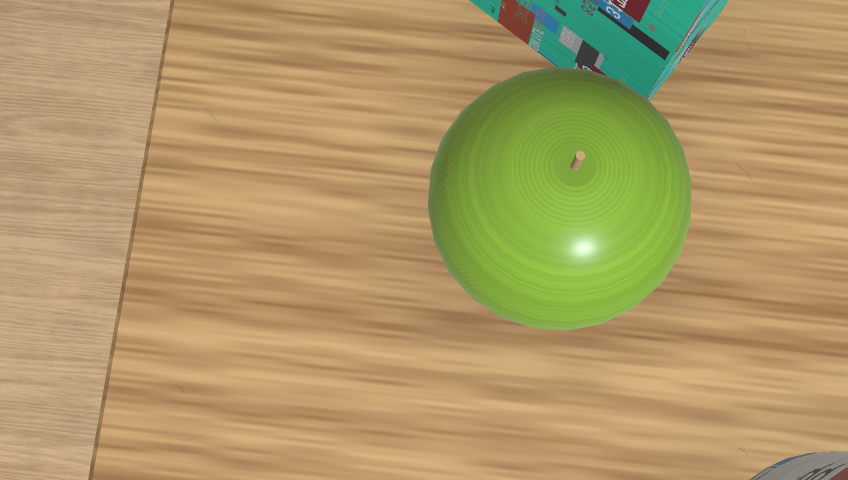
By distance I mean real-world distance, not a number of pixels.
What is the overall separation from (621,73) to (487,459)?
0.435ft

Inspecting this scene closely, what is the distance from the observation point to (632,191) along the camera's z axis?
11.33 inches

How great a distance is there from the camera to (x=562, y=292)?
0.294m

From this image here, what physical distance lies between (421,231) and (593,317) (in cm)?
7.7

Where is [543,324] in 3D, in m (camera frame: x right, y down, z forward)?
(0.035, 0.025, 0.310)

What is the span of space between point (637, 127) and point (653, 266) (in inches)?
1.56

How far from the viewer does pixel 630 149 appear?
290 millimetres

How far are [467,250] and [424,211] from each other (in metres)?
0.062

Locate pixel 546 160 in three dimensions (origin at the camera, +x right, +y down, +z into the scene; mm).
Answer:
(34, -22, 287)

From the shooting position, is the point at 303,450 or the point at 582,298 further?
the point at 303,450

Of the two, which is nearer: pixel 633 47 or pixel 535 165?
pixel 535 165

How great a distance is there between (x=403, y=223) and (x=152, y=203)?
0.087 metres

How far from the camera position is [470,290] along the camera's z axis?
312mm

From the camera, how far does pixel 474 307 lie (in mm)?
353

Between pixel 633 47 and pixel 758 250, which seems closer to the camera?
pixel 633 47

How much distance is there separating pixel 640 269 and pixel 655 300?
0.062m

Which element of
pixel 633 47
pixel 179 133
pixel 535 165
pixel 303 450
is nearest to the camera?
pixel 535 165

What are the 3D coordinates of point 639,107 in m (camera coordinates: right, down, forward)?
(0.062, -0.038, 0.301)

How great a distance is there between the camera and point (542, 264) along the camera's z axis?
289 millimetres

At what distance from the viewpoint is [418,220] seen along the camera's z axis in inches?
14.14

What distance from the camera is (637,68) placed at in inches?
12.89

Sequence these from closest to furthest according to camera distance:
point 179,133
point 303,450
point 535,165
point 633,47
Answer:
point 535,165 < point 633,47 < point 303,450 < point 179,133

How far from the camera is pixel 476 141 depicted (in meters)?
0.298
